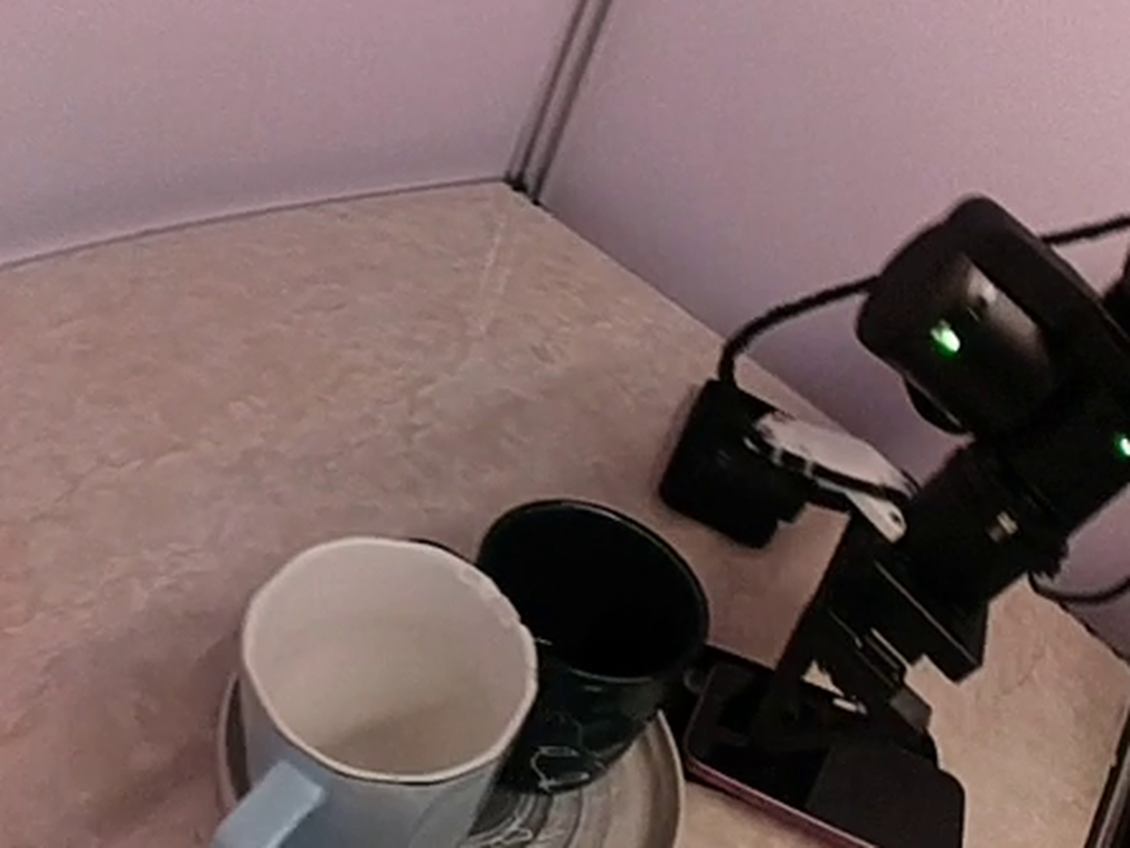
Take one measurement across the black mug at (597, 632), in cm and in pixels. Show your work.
True size ~ 10.2 cm
Edges: (585, 505), (610, 765)
Apparent size = sqrt((610 - 585)**2 + (765 - 505)**2) = 261 px
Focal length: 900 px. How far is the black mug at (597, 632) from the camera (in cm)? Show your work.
Distance from the camera = focal length * true size / apparent size = 900 * 10.2 / 261 = 35.2 cm
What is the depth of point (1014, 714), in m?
0.513
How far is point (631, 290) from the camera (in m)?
0.727
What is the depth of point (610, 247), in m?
0.856
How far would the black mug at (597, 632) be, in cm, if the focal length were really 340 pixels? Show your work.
Distance from the camera = focal length * true size / apparent size = 340 * 10.2 / 261 = 13.3 cm
